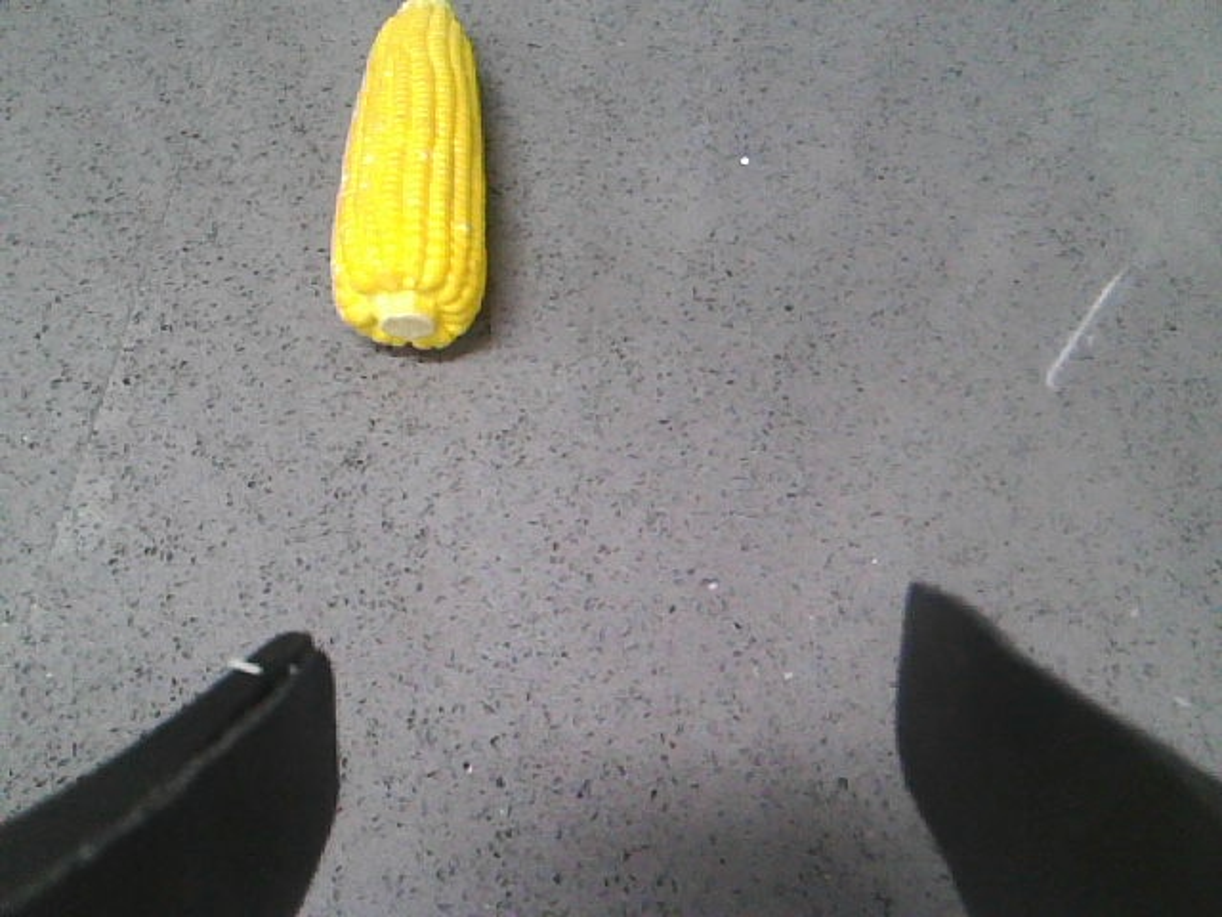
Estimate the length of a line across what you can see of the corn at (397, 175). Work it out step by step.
True size ≈ 5.0 cm
Opposite edges: (342, 175), (487, 175)
Apparent size = 487 − 342 = 145 px
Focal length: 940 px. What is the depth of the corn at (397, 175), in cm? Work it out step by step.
Depth = focal length × true size ÷ apparent size = 940 × 5.0 ÷ 145 = 32.4 cm
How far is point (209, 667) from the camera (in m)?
0.267
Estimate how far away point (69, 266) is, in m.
0.343
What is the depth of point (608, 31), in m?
0.444
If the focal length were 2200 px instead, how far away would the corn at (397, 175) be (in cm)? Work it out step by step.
Depth = focal length × true size ÷ apparent size = 2200 × 5.0 ÷ 145 = 75.9 cm
